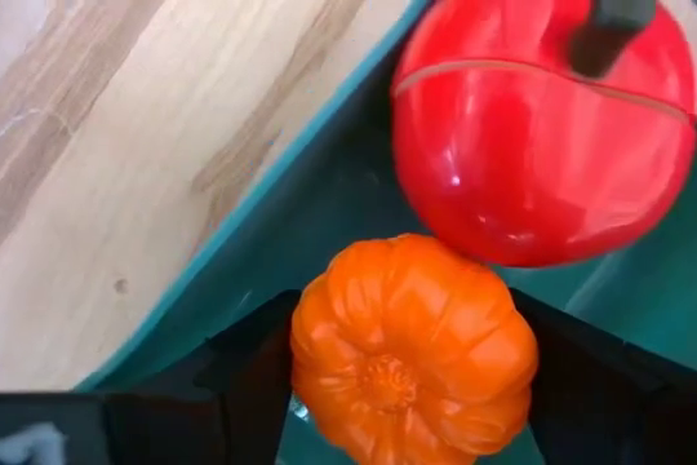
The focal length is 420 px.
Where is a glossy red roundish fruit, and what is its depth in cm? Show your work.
Position in the image: (544, 129)
Edges: (393, 133), (696, 133)
Apparent size = 696 - 393 = 303 px
Actual size ≈ 5.9 cm
Distance from the camera = focal length · actual size / apparent size = 420 · 5.9 / 303 = 8.2 cm
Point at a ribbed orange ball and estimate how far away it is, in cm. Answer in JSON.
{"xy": [414, 349], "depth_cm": 8.5}
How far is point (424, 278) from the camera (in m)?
0.087
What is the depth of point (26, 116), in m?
0.129
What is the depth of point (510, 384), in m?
0.080
